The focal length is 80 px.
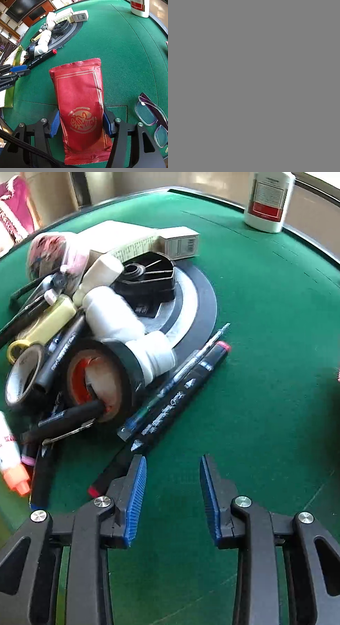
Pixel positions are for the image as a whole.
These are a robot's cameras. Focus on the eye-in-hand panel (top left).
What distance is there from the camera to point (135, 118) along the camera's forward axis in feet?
0.321

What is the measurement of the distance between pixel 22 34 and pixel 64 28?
2729 mm

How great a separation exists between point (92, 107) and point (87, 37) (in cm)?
17.1

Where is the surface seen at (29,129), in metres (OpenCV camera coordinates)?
(-0.061, 0.051, 0.064)

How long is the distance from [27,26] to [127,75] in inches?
111.91

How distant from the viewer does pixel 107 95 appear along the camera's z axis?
126mm

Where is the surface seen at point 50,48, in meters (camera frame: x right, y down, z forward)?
(-0.103, -0.111, 0.217)

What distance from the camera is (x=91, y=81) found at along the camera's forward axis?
0.322 ft

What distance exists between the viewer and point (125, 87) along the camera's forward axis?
11.9 centimetres

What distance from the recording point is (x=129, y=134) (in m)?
0.067

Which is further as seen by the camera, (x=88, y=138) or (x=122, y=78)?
(x=122, y=78)

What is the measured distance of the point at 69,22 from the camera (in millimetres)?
210

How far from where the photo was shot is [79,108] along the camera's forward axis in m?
0.096

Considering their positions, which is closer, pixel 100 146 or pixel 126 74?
pixel 100 146

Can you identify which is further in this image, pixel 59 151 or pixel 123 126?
pixel 59 151

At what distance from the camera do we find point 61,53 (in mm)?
192
